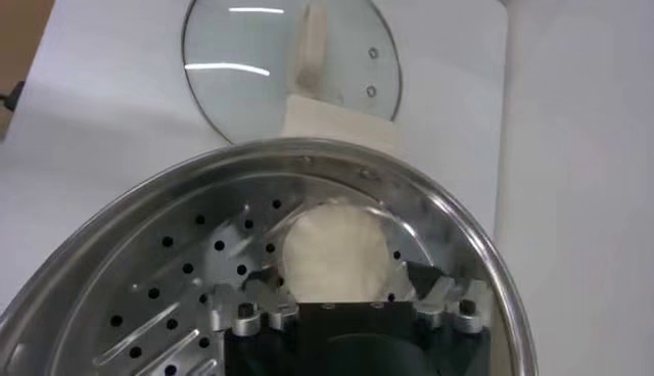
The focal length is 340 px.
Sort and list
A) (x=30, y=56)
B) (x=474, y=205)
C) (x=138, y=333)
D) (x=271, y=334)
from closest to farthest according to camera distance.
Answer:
(x=271, y=334)
(x=138, y=333)
(x=30, y=56)
(x=474, y=205)

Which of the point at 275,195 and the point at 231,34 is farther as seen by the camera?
the point at 231,34

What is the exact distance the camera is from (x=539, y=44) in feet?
1.65

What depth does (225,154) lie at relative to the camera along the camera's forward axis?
23.0 centimetres

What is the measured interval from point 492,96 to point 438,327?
1.568 feet

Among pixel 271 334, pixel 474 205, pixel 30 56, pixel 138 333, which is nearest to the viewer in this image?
pixel 271 334

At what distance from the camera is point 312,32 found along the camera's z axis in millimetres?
380

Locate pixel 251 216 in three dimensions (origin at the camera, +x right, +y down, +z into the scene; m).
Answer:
(-0.059, 0.017, 0.256)

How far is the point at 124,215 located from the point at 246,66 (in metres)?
0.26

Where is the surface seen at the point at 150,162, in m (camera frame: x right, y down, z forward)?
(-0.193, -0.034, 0.361)

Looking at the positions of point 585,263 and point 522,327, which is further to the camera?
point 585,263

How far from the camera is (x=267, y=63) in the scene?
416 mm

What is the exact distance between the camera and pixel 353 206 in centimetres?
26.3

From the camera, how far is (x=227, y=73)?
0.40 metres

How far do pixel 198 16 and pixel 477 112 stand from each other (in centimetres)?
40.8

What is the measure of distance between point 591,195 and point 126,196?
18.37 inches

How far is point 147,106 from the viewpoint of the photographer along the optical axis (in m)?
0.37

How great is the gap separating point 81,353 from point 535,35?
664 millimetres

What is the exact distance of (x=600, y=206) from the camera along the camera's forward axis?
0.38 meters

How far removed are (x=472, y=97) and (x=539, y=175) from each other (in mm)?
150

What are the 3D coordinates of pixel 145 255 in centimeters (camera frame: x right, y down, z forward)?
(-13.0, 4.4, 23.6)

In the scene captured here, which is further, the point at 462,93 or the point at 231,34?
the point at 462,93

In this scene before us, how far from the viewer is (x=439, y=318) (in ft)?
0.49
